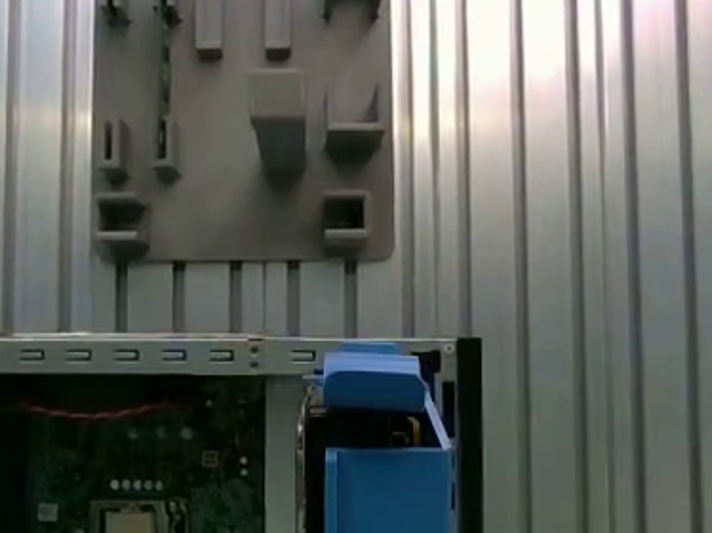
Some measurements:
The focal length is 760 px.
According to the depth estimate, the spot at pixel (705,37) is 563 millimeters from the camera.
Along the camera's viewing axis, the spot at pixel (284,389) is 358 millimeters out.
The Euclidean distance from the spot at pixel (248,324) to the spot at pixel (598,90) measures 300 millimeters.
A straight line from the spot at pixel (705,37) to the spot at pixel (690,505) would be 334 millimeters long.
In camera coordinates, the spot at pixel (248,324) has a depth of 517 millimeters.
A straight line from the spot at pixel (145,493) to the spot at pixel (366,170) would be 264 millimeters long.
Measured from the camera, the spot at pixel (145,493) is 480 millimeters away.
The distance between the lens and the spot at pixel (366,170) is 527 millimeters.
